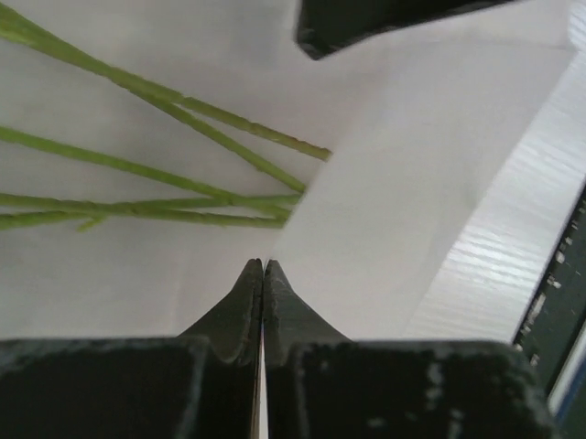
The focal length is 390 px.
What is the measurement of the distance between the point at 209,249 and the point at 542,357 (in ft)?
0.763

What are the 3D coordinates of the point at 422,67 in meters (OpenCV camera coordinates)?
(0.063, -0.075, 0.197)

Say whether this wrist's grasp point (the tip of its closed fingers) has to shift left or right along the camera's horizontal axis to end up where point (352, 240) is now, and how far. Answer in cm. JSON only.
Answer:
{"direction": "right", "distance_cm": 4.2}

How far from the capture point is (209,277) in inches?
7.30

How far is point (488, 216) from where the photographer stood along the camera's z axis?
0.229 meters

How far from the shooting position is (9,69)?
142 millimetres

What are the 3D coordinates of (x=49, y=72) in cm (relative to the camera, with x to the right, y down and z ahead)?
(-9.5, -5.8, 14.7)

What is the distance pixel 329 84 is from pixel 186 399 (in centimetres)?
17.3

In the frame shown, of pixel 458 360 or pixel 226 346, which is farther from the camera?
pixel 226 346

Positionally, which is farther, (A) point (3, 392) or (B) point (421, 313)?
(B) point (421, 313)

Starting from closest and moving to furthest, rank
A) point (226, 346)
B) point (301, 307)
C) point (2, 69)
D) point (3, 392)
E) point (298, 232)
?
point (3, 392)
point (226, 346)
point (301, 307)
point (2, 69)
point (298, 232)

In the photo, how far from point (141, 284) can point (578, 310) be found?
27.2cm

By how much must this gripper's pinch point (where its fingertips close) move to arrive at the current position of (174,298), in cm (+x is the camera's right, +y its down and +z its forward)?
(-4.5, 1.9, 3.3)

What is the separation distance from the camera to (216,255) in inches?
7.25

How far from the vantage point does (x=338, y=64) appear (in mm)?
183

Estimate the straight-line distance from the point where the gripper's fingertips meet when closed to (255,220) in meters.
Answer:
0.042

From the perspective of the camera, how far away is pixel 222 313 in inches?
3.63

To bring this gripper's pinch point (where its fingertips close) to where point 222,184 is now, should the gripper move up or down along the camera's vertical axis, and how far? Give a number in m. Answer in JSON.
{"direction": "up", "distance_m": 0.034}

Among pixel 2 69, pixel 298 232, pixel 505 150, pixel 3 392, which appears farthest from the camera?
pixel 505 150

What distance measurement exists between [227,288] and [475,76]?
0.166 metres

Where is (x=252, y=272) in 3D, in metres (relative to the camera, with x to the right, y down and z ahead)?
(-0.013, 0.017, 0.127)

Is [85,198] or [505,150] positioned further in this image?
[505,150]

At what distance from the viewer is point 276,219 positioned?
19.0cm

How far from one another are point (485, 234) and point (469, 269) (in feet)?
0.072

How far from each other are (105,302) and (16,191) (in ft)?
0.197

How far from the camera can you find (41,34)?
143 millimetres

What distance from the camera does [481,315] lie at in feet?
0.801
